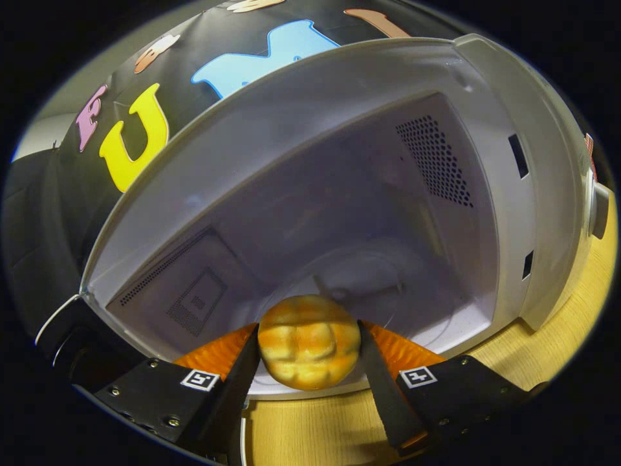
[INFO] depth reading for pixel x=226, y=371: 7.2 cm
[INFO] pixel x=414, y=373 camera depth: 5.9 cm
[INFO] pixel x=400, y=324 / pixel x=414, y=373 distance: 9.8 cm
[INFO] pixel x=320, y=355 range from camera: 9.8 cm
